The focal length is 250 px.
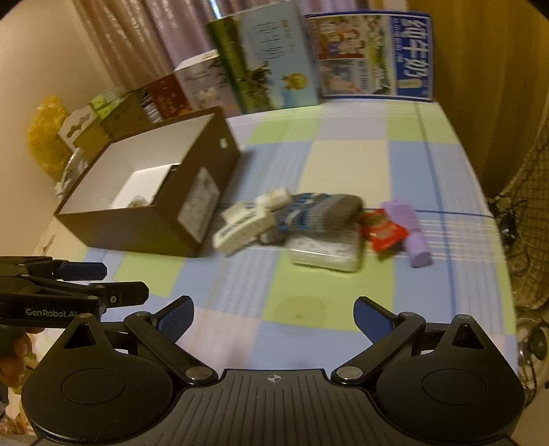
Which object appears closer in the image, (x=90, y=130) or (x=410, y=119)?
(x=410, y=119)

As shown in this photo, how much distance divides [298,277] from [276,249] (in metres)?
0.05

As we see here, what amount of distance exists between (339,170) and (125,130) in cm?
123.5

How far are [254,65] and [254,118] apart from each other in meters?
0.14

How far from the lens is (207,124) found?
14.58 inches

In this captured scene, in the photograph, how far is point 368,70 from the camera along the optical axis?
1.511 ft

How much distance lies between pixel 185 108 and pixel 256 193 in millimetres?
421

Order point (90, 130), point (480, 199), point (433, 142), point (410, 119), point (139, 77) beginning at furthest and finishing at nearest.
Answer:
point (139, 77) → point (90, 130) → point (410, 119) → point (433, 142) → point (480, 199)

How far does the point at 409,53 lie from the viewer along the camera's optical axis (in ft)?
1.27

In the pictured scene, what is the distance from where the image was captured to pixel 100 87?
1.40m

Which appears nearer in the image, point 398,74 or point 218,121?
point 218,121

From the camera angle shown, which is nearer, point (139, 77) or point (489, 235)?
point (489, 235)

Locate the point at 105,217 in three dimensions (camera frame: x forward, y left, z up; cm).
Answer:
(32.8, 25.4, 3.0)

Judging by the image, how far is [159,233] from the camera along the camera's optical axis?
0.33 meters

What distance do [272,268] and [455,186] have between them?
1.000 feet

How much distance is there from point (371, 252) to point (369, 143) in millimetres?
231

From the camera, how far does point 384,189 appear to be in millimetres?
352

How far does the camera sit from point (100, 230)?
0.38 m

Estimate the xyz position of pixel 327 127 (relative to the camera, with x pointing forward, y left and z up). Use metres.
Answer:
(0.480, -0.108, 0.223)

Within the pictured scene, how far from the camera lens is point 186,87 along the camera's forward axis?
0.56 m

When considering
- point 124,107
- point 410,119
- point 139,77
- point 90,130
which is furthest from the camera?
point 139,77

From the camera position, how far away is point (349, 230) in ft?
0.96

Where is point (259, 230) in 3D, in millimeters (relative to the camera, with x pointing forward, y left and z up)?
(338, 19, 10)
